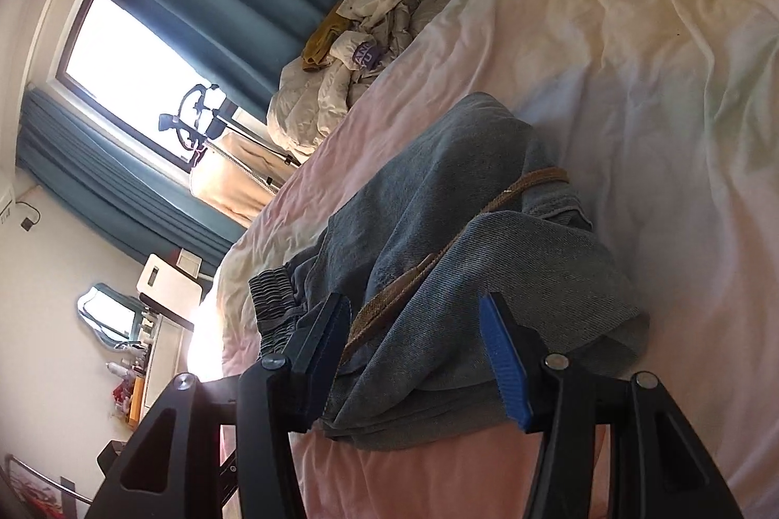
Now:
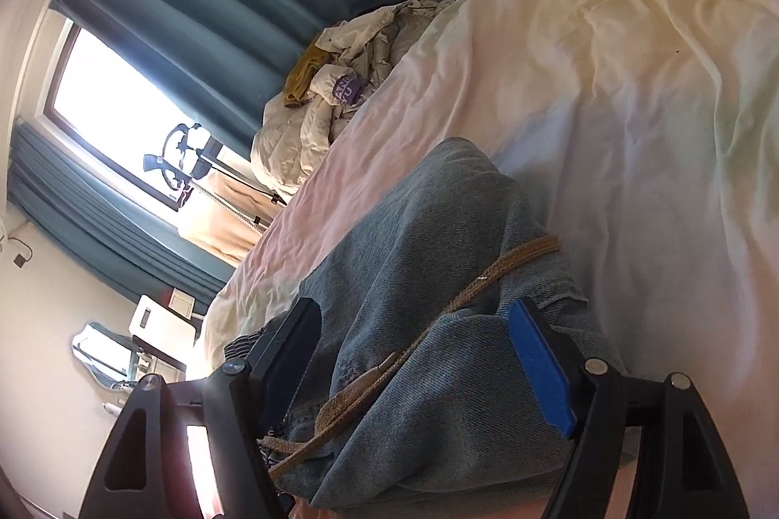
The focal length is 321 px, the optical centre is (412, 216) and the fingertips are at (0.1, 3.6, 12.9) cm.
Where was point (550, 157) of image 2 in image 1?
[561, 115]
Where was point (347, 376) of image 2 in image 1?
[384, 281]
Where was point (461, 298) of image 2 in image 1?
[489, 207]
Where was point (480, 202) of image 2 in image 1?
[503, 139]
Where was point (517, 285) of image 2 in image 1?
[536, 196]
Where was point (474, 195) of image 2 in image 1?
[498, 133]
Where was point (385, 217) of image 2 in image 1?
[418, 153]
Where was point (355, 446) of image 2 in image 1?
[391, 342]
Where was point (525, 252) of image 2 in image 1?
[541, 175]
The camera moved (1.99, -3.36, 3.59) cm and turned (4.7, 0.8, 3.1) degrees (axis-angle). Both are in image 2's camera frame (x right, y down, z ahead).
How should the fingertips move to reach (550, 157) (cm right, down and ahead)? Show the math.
Same point in image 1: (561, 115)
Lens distortion: too large to triangulate
Depth ≈ 24.7 cm
Right of the camera ≈ 11.4 cm
Down from the camera ≈ -4.9 cm
Offset = (right, down, depth) - fingertips = (11.4, -4.9, 24.7) - (0.1, 3.6, 12.9) = (11.3, -8.5, 11.8) cm
Between the fingers? no
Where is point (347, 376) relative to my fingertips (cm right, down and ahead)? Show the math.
Same point in image 1: (384, 281)
Lens distortion: too large to triangulate
Depth ≈ 17.3 cm
Right of the camera ≈ -3.9 cm
Down from the camera ≈ 9.7 cm
Offset = (right, down, depth) - fingertips = (-3.9, 9.7, 17.3) - (0.1, 3.6, 12.9) = (-4.0, 6.1, 4.4) cm
Between the fingers? no
